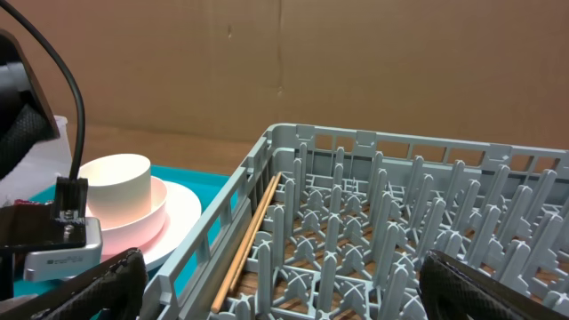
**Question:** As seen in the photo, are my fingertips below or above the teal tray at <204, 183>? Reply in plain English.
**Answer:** The fingertips appear below the teal tray at <204, 183> in the photo.

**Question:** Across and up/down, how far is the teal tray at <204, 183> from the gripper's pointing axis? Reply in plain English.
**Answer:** The alignment correction needed for the teal tray at <204, 183> in the gripper's own frame is 5.1 inches left and 6.5 inches down.

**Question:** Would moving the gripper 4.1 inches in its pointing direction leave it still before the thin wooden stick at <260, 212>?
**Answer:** Yes.

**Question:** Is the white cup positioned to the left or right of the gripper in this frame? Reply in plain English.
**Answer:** Left, that's it.

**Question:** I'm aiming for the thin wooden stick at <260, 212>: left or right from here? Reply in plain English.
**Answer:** My answer: left.

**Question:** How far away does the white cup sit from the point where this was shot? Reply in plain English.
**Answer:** Somewhere near 12.7 inches.

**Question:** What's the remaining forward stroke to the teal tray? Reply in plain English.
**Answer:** 13.6 inches in the pointing direction.

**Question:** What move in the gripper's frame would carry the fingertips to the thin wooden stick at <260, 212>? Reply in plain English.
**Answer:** Go 1.1 inches left, 5.4 inches down and 8.9 inches forward.

